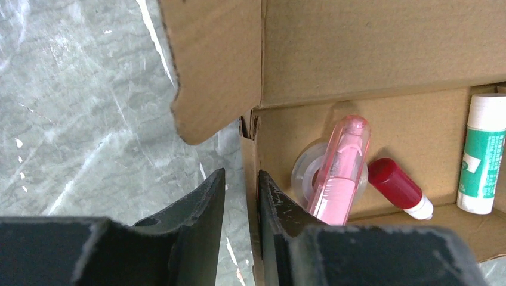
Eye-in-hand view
Which way, left or right, should you tell someone standing in front of the camera and facing it to turn so the green glue stick at pixel x=484, y=147 is straight ahead?
(A) right
(B) left
-> B
Should someone push the green glue stick at pixel x=484, y=147 rightward, as the camera sees it, to bring it within the gripper's reach?
(A) no
(B) yes
-> A
